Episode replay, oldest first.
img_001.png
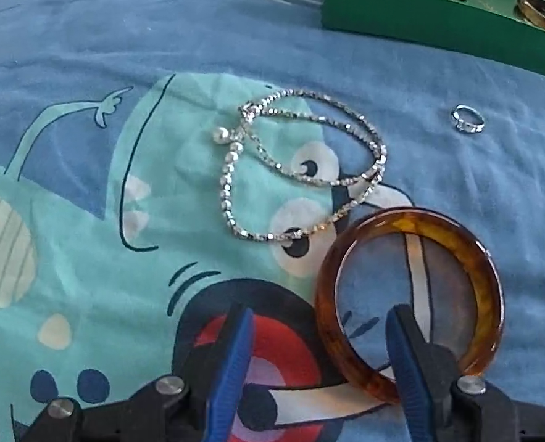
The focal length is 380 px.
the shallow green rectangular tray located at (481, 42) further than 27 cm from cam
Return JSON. {"estimate": false}
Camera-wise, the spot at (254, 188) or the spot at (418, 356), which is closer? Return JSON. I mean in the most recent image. {"estimate": "spot at (418, 356)"}
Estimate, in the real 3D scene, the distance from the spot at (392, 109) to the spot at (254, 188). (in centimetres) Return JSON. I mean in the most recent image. {"estimate_cm": 8.3}
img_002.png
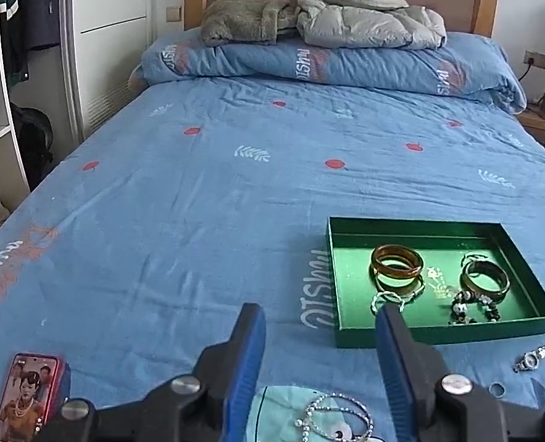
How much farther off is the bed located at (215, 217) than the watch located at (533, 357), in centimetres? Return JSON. {"estimate_cm": 25.8}
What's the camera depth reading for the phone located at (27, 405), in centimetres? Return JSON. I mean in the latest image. {"estimate_cm": 33.1}
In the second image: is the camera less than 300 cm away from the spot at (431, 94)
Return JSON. {"estimate": true}
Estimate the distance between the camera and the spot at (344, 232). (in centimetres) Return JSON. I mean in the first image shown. {"estimate_cm": 14.0}
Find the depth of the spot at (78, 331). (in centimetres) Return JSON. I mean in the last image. {"estimate_cm": 42.6}
